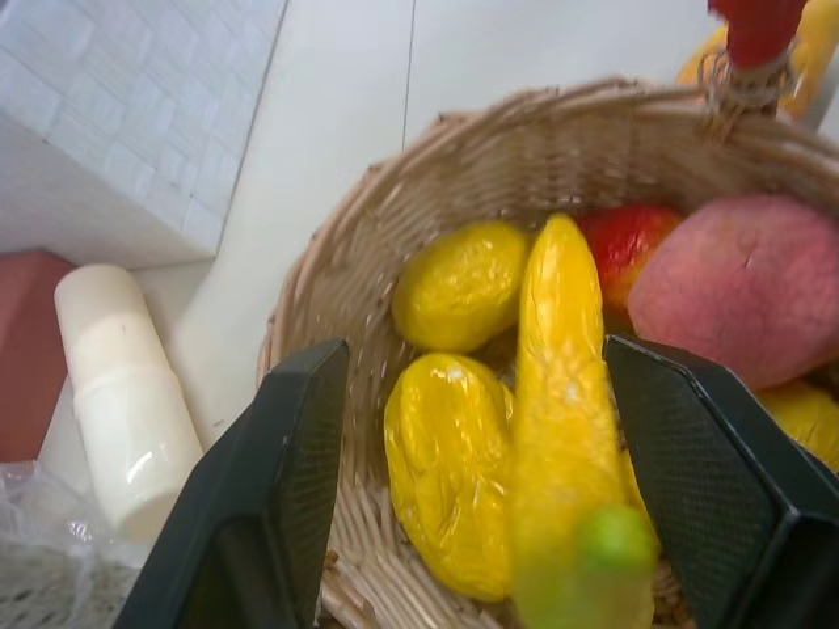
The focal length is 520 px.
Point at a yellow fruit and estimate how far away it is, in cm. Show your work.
Location: (450, 409)
Edge pixels: (446, 584), (448, 355)
Apparent span = √((448 − 446)² + (584 − 355)²) = 229 px
Physical span ≈ 8.0 cm
Depth = focal length × physical span / apparent span = 520 × 8.0 / 229 = 18.2 cm
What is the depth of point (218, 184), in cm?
36.5
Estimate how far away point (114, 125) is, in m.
0.295
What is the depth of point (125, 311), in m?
0.318
